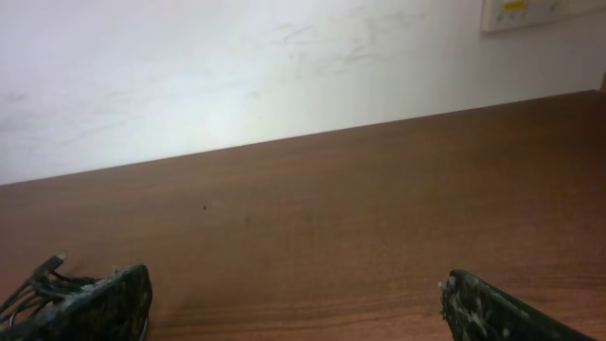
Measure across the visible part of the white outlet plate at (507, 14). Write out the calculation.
True size ≈ 13.7 cm
Edges: (483, 15), (563, 15)
Size in the image = 563 - 483 = 80 px
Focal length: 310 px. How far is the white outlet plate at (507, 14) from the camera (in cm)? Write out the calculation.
Distance from the camera = focal length × true size / size in the image = 310 × 13.7 / 80 = 53.1 cm
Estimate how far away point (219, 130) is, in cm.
62.2
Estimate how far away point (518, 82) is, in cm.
58.3
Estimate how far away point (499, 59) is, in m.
0.561
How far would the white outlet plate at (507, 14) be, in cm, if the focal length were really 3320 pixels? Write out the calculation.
Distance from the camera = focal length × true size / size in the image = 3320 × 13.7 / 80 = 568.5 cm
